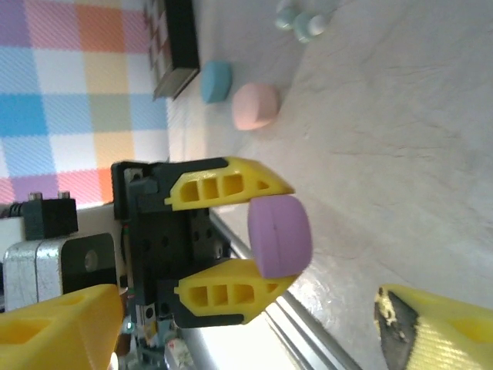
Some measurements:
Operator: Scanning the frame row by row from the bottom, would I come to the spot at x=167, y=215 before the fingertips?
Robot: No.
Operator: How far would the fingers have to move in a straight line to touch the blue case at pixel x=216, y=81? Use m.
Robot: My estimate: 0.313 m.
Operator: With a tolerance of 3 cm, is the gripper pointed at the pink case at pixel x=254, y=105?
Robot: yes
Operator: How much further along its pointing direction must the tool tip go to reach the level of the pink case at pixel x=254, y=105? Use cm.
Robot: Approx. 21.4 cm.
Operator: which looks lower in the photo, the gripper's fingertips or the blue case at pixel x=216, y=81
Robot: In the photo, the gripper's fingertips appear lower than the blue case at pixel x=216, y=81.
